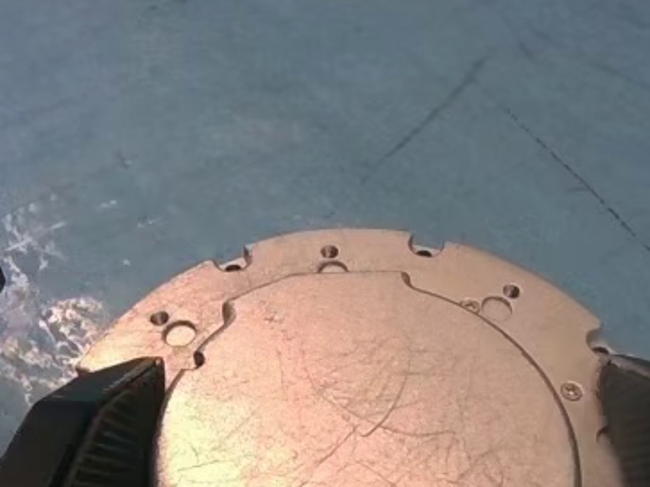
Q: Could you tell me how far apart the spot at pixel column 49, row 43 and the lid @ column 362, row 464 really are in millimeters? Roughly is fine. Return JSON.
A: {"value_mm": 204}
Q: Along the viewing direction, how far away is the lid @ column 362, row 464 in millimeters? Roughly is fine. Return JSON.
A: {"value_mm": 87}
Q: What is the true 3D distance from the spot at pixel column 425, row 142 to the spot at pixel column 527, row 72 in millimeters? Roughly is fine. Return JSON.
A: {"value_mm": 50}
Q: Which is at less depth: the spot at pixel column 265, row 299 or the spot at pixel column 527, row 72? Return JSON.
A: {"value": "spot at pixel column 265, row 299"}
Q: If I'm looking through this camera, how far away is the spot at pixel column 49, row 43 in millimeters? Roughly is fine. Return JSON.
A: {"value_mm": 240}
Q: At what distance from the camera does the spot at pixel column 162, row 294 appear in millimeters? Roughly is fine. Return JSON.
A: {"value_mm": 115}
Q: So which is further, the spot at pixel column 425, row 142 or the spot at pixel column 267, row 13? Return JSON.
A: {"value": "spot at pixel column 267, row 13"}
